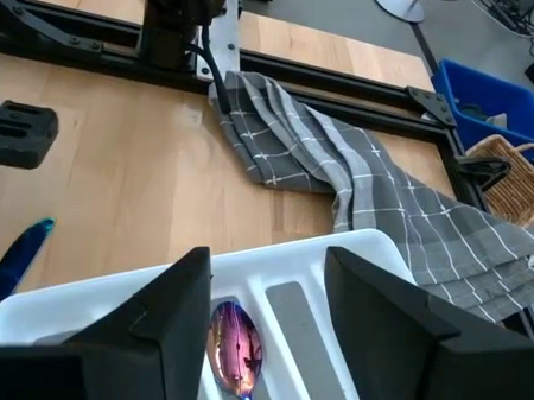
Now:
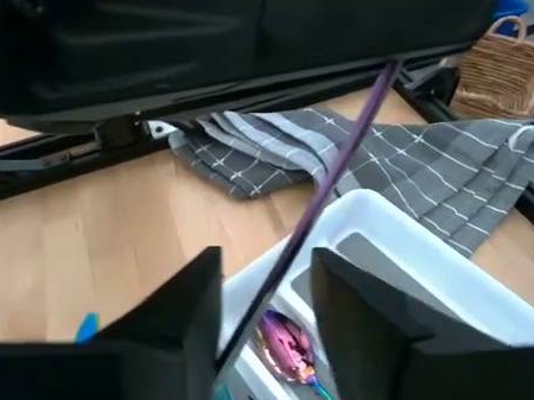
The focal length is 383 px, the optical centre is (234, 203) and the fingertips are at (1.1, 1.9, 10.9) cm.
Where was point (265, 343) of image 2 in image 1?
[219, 341]
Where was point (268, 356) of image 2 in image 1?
[217, 356]
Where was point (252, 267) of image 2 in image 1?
[240, 255]
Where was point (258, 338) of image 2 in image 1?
[214, 333]
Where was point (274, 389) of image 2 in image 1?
[212, 397]
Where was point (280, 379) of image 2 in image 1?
[220, 385]
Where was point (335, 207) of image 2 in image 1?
[348, 236]
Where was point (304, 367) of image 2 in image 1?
[247, 378]
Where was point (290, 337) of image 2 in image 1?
[247, 344]
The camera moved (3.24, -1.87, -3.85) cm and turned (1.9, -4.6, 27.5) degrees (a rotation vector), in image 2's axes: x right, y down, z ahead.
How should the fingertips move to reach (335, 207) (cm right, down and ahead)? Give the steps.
Same point in image 1: (348, 236)
Lens distortion: small
Without the rotation = (348, 236) rotated by (-1.9, 4.6, -27.5) degrees = (387, 184)
Parallax in x = 387 - 335 = 52 px
Pixels from centre = 387 - 234 = 153 px
Depth = (focal length * move right - pixels from centre * move ahead) / parallax = (383 * 3.24 - 153 * (-3.85)) / 52 = (1240.92 - (-589.05)) / 52 = 1829.97 / 52 = 35.2 cm
Right of the camera = (x - centre x) * depth / focal length = (335 - 234) * 35.2 / 383 = 9.3 cm
Down from the camera = (y - centre y) * depth / focal length = (207 - 203) * 35.2 / 383 = 0.4 cm
Offset = (right, down, depth) - fingertips = (9.3, 0.4, 35.2) - (1.1, 1.9, 10.9) = (8.2, -1.5, 24.3) cm
Would the fingertips close on that exact spot? no
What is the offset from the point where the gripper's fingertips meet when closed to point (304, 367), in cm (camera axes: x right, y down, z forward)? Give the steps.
Same point in image 1: (247, 378)
Lens distortion: small
Without the rotation = (247, 378) rotated by (-1.9, 4.6, -27.5) degrees = (362, 362)
Parallax in x = 362 - 304 = 58 px
Pixels from centre = 362 - 234 = 128 px
Depth = (focal length * move right - pixels from centre * move ahead) / parallax = (383 * 3.24 - 128 * (-3.85)) / 58 = (1240.92 - (-492.8)) / 58 = 1733.72 / 58 = 29.9 cm
Right of the camera = (x - centre x) * depth / focal length = (304 - 234) * 29.9 / 383 = 5.5 cm
Down from the camera = (y - centre y) * depth / focal length = (367 - 203) * 29.9 / 383 = 12.8 cm
Offset = (right, down, depth) - fingertips = (5.5, 12.8, 29.9) - (1.1, 1.9, 10.9) = (4.4, 10.9, 19.0) cm
Would the fingertips close on that exact spot? no
